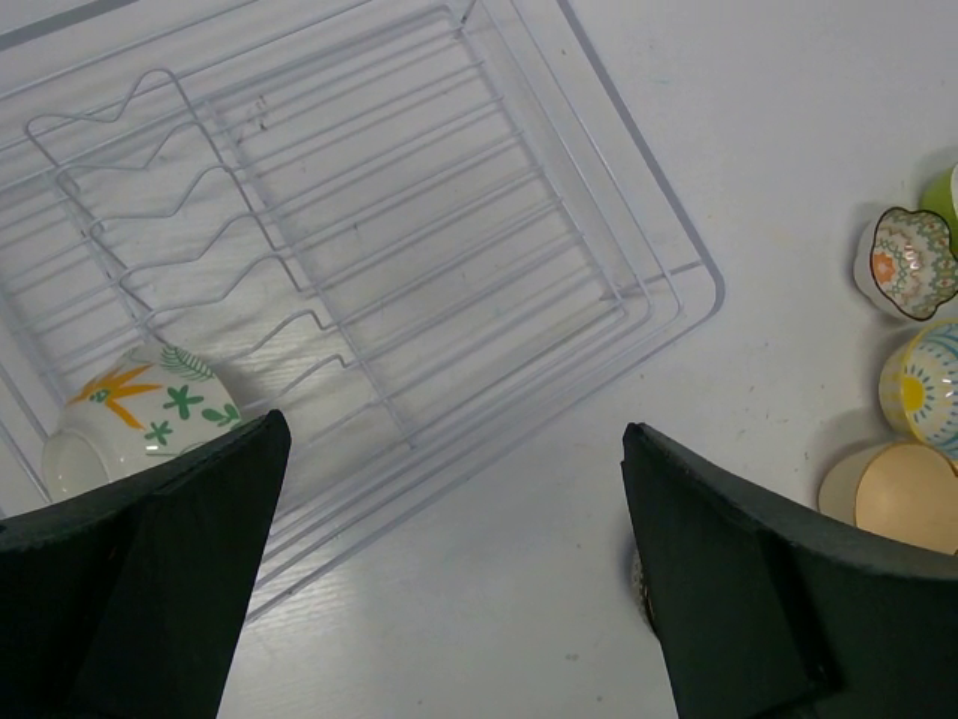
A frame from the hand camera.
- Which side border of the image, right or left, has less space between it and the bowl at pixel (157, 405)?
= left
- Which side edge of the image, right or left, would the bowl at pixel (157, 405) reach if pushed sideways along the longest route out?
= right
